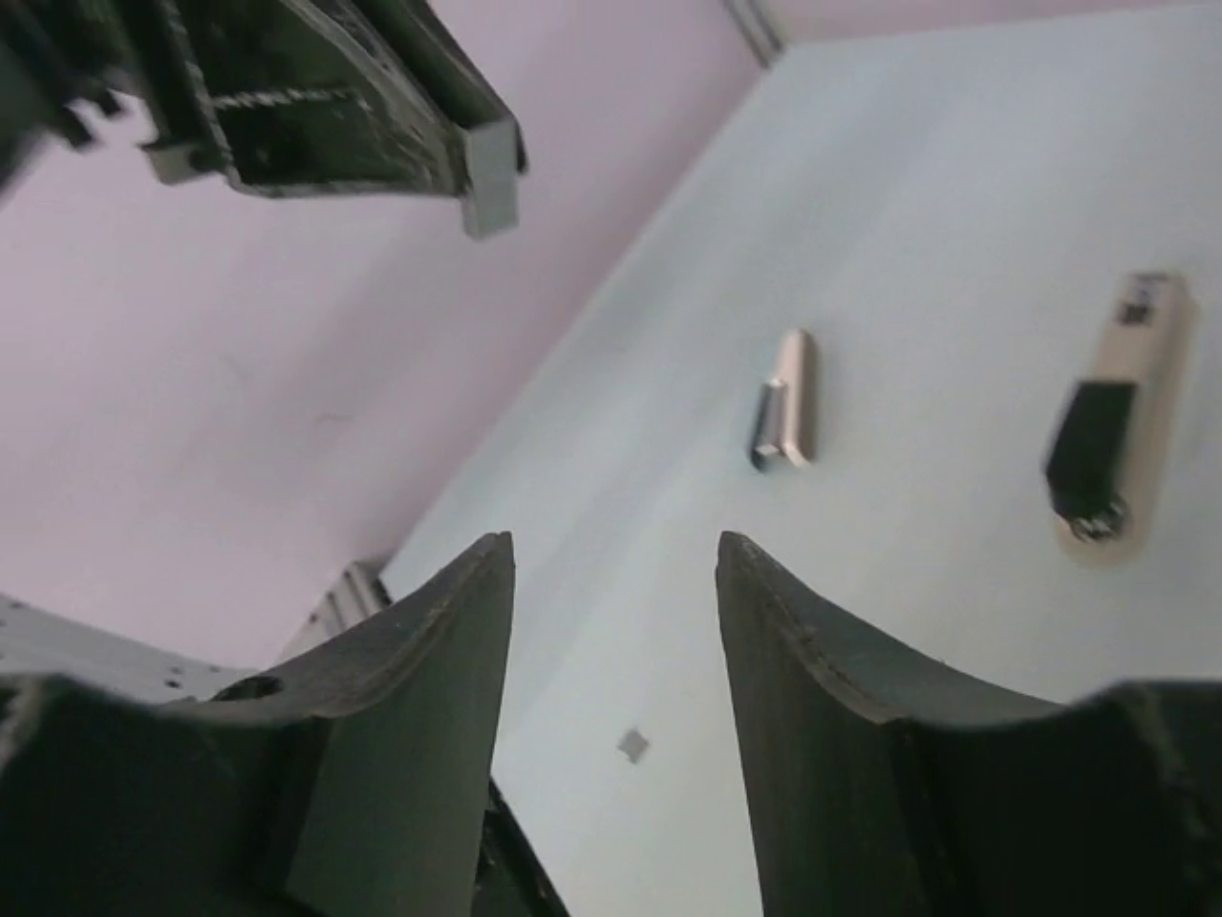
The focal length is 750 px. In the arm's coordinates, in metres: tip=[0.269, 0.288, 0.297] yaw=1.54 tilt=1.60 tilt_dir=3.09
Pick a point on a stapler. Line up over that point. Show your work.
Stapler: at (1117, 411)
Where the gripper would land: (1013, 842)
Gap right in the picture ≈ 0.111 m
Gap up in the picture ≈ 0.145 m
Picture right, in the arm's axes = (cos(yaw), sin(yaw)) = (cos(1.54), sin(1.54)) = (0.031, 1.000)
Picture up, in the arm's axes = (-sin(yaw), cos(yaw)) = (-1.000, 0.031)
Move = gap right × picture right + gap up × picture up = 0.111 × (0.031, 1.000) + 0.145 × (-1.000, 0.031) = (-0.142, 0.115) m
New position = tip + move = (0.269, 0.288) + (-0.142, 0.115) = (0.127, 0.403) m
Distance to move = √((-0.142)² + 0.115²) = 0.183 m
Lined up before the move (within 0.02 m)? 0.183 ≥ 0.02, so no
